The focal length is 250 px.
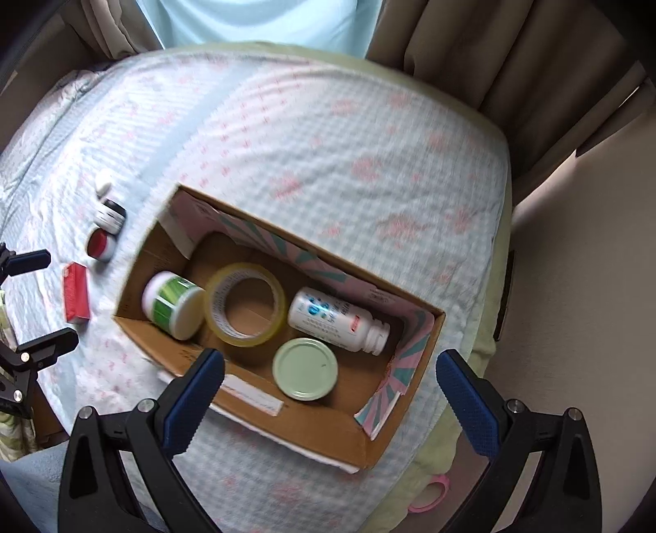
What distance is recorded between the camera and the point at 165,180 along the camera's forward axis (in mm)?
342

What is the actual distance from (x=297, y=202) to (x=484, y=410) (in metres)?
0.324

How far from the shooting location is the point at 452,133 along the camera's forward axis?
0.376 m

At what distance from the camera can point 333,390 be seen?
0.278m

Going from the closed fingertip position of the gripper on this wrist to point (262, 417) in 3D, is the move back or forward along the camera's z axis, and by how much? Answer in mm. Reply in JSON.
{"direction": "forward", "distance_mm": 70}

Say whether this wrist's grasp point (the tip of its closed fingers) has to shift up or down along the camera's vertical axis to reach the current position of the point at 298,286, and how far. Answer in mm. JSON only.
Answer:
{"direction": "up", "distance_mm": 29}

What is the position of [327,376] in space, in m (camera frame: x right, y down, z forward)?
(0.000, 0.101, 0.251)

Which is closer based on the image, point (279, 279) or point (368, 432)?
point (368, 432)

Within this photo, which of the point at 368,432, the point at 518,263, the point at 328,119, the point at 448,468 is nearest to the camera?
the point at 368,432

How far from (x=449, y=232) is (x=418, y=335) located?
7.00 inches

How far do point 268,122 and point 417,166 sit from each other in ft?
0.866

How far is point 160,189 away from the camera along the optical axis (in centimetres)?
33.9

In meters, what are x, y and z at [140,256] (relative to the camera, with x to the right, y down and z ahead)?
(-0.206, -0.026, 0.220)

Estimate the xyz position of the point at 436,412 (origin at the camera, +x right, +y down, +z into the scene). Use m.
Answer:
(0.143, 0.175, 0.279)

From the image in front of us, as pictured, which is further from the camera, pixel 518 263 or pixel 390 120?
pixel 518 263

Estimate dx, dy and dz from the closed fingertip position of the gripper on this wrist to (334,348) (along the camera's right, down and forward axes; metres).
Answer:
(0.006, 0.043, 0.160)

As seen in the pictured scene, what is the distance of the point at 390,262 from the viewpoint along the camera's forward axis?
32.3cm

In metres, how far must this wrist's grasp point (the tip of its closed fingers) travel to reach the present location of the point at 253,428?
0.131

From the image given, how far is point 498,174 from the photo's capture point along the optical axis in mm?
363

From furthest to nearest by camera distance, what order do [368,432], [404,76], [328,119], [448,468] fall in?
[404,76]
[328,119]
[448,468]
[368,432]

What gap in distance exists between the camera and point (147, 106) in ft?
1.239

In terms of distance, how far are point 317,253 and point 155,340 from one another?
20.1cm

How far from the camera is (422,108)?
0.383m

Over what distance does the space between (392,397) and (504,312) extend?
0.450 m

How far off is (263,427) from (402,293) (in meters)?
0.173

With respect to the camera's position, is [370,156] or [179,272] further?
[370,156]

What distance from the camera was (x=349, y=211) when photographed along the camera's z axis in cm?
33.5
